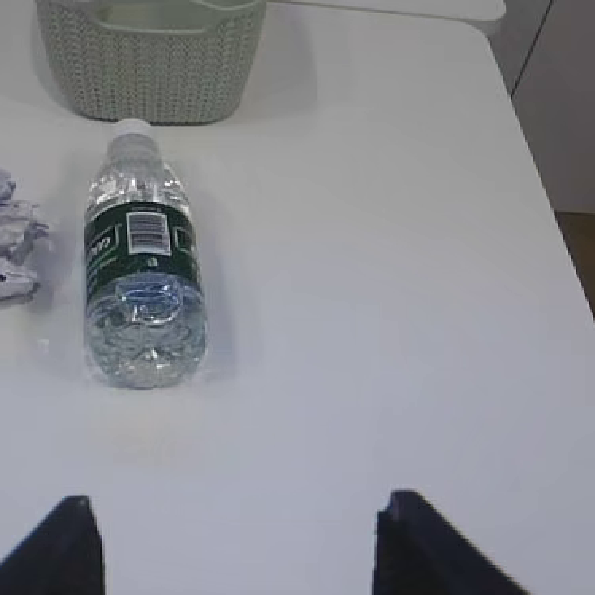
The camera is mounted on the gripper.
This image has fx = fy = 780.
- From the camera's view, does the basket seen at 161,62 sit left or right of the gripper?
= left
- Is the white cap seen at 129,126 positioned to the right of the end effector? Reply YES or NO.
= NO
